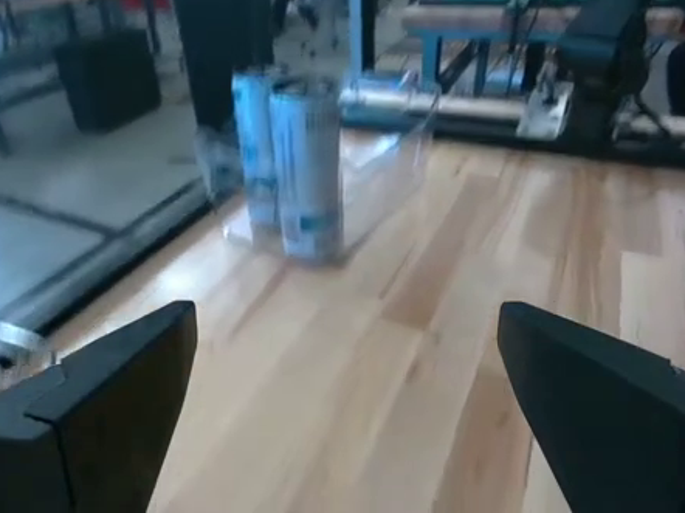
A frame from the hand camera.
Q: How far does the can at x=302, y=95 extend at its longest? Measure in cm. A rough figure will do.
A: 16
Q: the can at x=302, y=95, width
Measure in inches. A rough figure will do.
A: 2
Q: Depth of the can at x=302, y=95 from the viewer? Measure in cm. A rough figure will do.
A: 40
